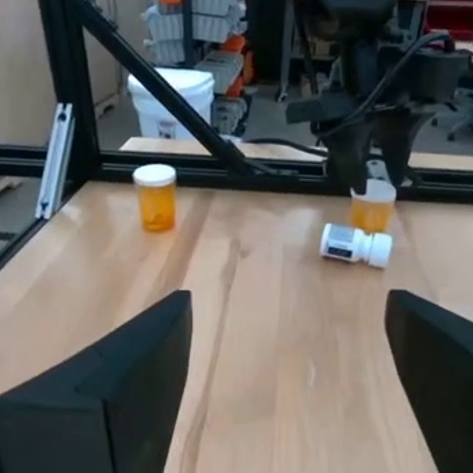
> To bring the white cap seen at (152,175) to the white bottle, should the robot move it toward the left or the right side of the image? Return JSON.
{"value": "right"}
> Would a 0.018 m gap between the fingers be too small for the white bottle? Return JSON.
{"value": true}
